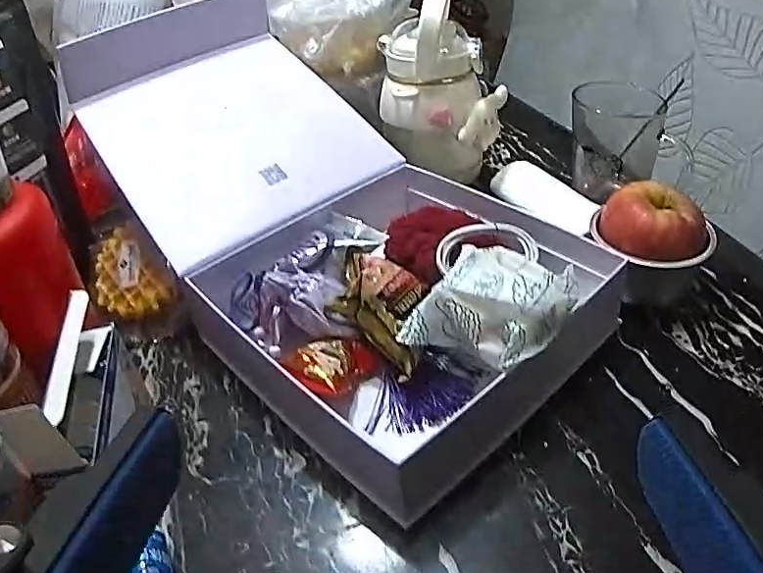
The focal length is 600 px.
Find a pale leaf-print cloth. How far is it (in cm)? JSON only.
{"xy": [491, 301], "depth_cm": 33.0}
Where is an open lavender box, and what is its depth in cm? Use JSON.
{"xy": [408, 468], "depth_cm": 27.6}
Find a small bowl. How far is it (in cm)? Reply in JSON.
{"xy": [668, 270], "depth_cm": 38.6}
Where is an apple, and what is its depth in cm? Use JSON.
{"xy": [653, 216], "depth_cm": 39.1}
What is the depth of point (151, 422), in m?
0.102
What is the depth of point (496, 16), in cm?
247.0
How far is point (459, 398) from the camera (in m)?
0.362
